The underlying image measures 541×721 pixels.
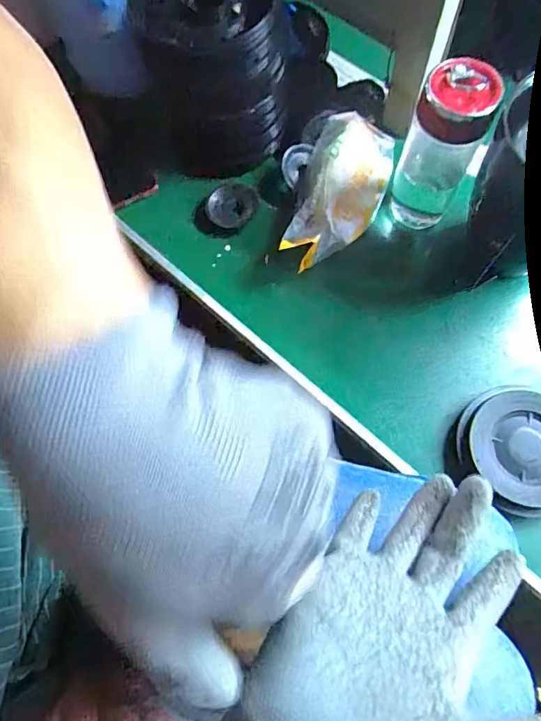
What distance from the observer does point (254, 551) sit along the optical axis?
0.153 metres

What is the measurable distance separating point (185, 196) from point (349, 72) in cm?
28.7

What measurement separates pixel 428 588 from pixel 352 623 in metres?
0.052

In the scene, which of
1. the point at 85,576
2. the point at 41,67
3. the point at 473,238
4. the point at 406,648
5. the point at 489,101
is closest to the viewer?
the point at 85,576

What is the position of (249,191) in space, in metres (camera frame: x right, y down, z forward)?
(-0.025, -0.203, 0.602)

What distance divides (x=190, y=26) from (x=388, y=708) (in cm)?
59.4

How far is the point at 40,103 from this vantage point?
18.6 centimetres

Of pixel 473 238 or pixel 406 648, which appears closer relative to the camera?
pixel 406 648

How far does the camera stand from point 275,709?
0.208 metres

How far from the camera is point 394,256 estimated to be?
58.4 cm

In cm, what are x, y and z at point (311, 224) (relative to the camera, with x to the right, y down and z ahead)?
(4.4, -14.6, 53.9)

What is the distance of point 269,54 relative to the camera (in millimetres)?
496

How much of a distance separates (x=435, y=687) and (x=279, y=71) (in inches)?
22.25

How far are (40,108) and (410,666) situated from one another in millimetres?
274

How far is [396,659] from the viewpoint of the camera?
22.3 cm

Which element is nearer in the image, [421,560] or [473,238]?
[421,560]

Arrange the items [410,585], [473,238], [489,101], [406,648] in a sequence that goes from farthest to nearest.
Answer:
[473,238] → [489,101] → [410,585] → [406,648]

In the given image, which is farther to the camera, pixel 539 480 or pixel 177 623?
pixel 539 480

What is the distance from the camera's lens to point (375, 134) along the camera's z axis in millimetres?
608

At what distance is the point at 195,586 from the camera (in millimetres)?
151

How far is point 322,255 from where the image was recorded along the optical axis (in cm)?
56.2

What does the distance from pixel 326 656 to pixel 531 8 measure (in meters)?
0.798

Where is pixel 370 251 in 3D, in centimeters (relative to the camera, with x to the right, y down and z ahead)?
(11.8, -12.9, 59.2)
